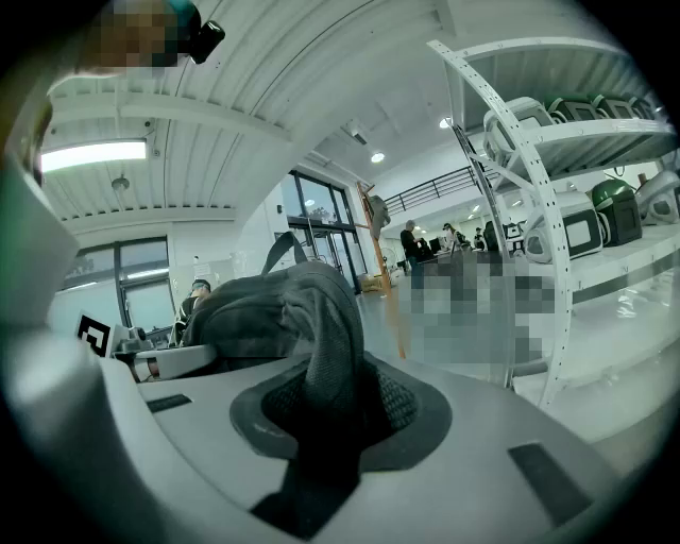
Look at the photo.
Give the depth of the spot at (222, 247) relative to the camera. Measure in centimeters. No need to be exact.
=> around 233 cm
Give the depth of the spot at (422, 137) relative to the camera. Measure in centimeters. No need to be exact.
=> around 429 cm
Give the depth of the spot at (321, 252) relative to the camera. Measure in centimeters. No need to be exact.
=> around 469 cm
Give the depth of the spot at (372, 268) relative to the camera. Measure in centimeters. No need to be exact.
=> around 615 cm
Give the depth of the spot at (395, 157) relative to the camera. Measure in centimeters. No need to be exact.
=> around 532 cm
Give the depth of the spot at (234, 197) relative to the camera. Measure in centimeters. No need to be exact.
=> around 221 cm
